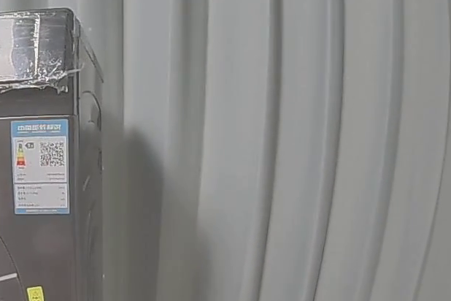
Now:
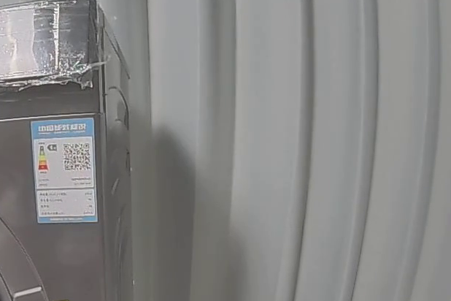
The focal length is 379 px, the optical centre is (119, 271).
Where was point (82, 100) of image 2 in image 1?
[57, 103]
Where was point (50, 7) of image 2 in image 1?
[31, 18]
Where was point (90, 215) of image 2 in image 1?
[63, 208]
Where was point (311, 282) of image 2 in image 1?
[273, 278]
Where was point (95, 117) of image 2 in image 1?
[69, 119]
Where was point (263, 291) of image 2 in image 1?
[228, 286]
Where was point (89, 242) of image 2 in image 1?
[62, 234]
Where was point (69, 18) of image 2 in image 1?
[48, 29]
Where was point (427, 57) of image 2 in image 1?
[389, 67]
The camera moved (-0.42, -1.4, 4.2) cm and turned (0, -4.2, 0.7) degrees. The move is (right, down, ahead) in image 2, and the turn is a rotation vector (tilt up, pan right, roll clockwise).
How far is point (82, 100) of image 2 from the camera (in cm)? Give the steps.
Same point in image 1: (57, 103)
Lens distortion: too large to triangulate
Depth ≈ 36.7 cm
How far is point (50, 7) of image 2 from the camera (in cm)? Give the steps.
Same point in image 1: (31, 18)
Lens distortion: too large to triangulate
Depth ≈ 33.9 cm
